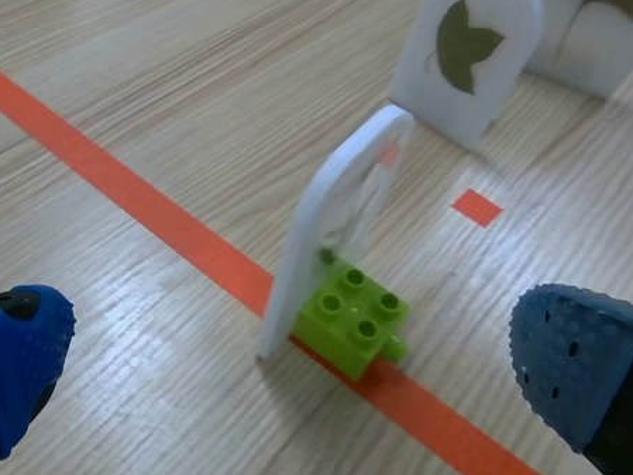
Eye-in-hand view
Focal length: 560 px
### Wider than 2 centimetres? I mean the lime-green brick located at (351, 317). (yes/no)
Yes

